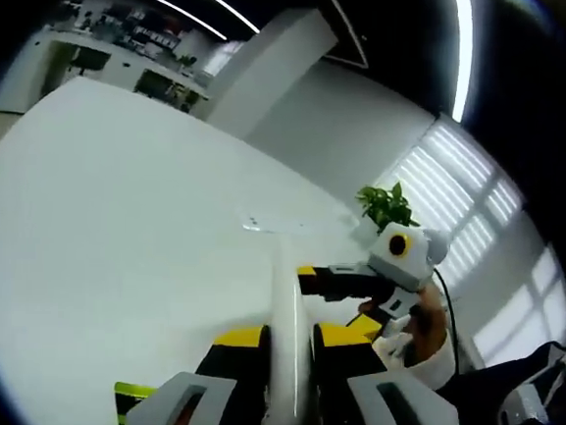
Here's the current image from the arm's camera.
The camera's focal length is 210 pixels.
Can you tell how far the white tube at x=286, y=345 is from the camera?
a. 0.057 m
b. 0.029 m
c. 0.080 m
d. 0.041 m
c
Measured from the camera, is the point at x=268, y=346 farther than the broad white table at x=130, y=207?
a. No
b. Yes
a
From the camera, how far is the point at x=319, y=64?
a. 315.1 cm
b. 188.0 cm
a
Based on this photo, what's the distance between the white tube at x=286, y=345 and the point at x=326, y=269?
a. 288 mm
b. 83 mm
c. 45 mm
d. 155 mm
d
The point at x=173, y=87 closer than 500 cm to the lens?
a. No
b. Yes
b
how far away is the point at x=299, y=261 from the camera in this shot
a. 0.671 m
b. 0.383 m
b
